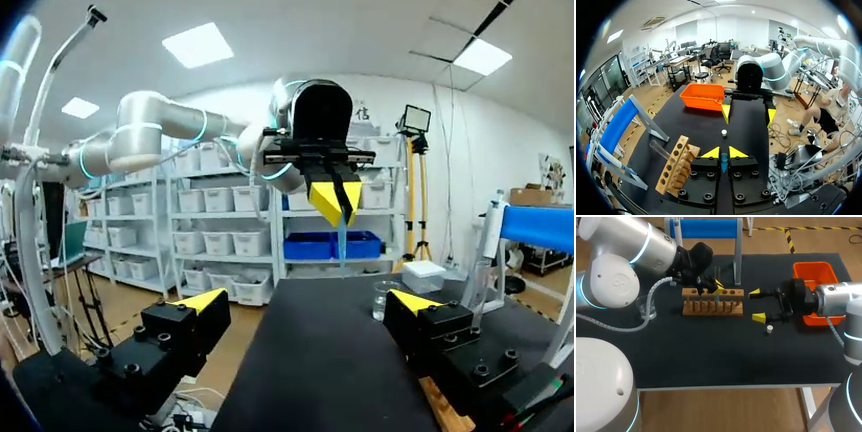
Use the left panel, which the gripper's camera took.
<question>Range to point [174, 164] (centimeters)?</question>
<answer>Roughly 214.8 centimeters.</answer>
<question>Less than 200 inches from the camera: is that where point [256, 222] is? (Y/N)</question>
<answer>Y.</answer>
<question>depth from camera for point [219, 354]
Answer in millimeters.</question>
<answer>1305 millimeters from the camera.</answer>
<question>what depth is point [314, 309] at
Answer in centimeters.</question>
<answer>55.1 centimeters.</answer>
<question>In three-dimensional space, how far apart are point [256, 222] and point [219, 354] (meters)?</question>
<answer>approx 1.503 meters</answer>
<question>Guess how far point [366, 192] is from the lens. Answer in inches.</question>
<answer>Roughly 69.9 inches.</answer>
